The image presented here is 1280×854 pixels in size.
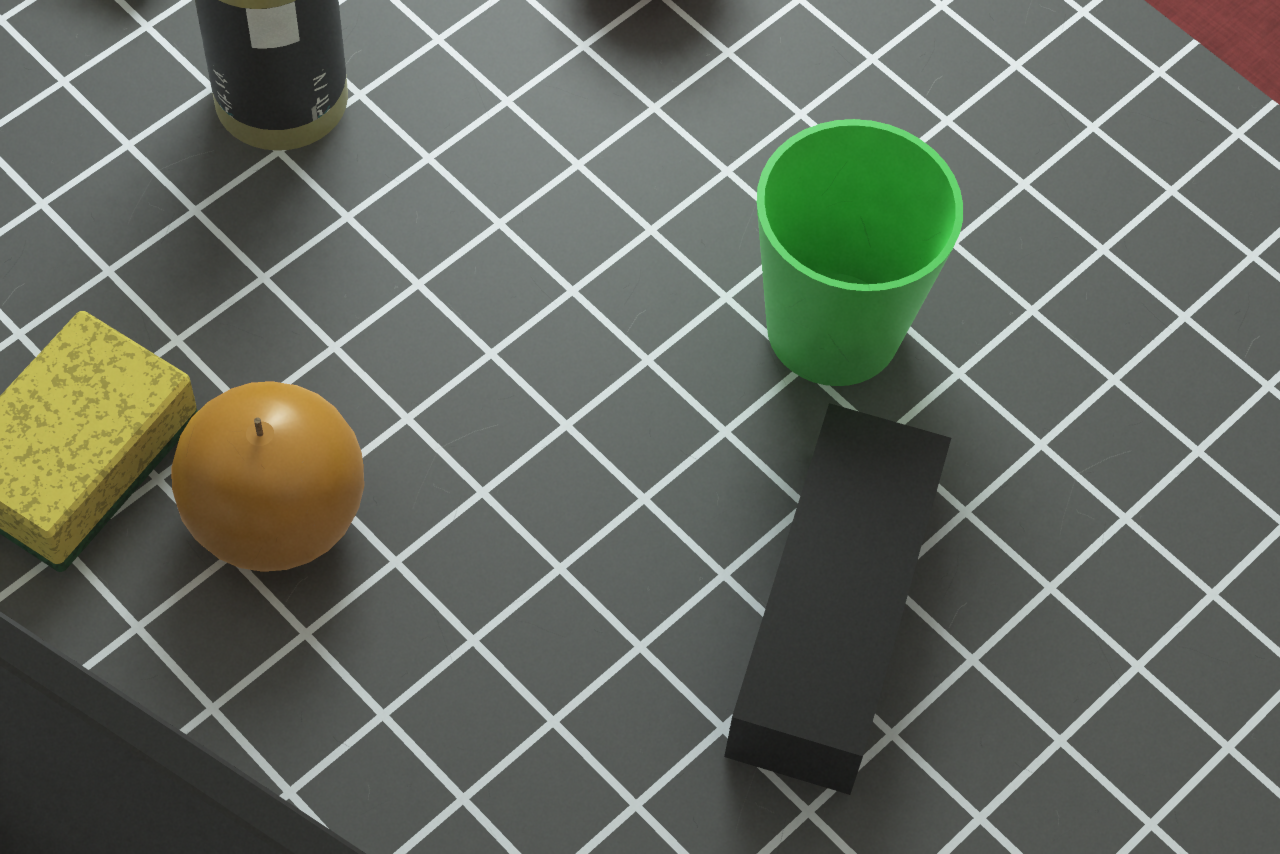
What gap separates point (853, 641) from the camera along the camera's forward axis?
90.4 centimetres

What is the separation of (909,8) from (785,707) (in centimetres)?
37.2

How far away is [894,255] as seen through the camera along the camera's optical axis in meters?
1.001

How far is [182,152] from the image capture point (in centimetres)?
104.8

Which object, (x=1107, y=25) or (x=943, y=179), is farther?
(x=1107, y=25)

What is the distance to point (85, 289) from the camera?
1.012m

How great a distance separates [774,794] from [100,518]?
0.286m

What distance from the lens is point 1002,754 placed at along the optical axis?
927mm

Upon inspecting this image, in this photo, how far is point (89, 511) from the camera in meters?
0.938

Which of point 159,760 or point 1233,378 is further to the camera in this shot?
point 1233,378

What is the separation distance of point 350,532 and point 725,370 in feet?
0.560

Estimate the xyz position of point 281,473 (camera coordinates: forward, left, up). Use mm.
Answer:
(900, 134, -17)

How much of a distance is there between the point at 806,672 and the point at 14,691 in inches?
19.57

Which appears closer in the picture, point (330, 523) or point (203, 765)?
point (203, 765)

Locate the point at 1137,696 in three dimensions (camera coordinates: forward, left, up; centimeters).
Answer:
(94.1, -19.4, -10.5)

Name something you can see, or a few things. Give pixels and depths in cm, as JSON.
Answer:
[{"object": "block", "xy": [837, 600], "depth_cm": 91.2}]

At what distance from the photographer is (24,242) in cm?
102.2

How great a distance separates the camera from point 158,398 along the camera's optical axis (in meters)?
0.950
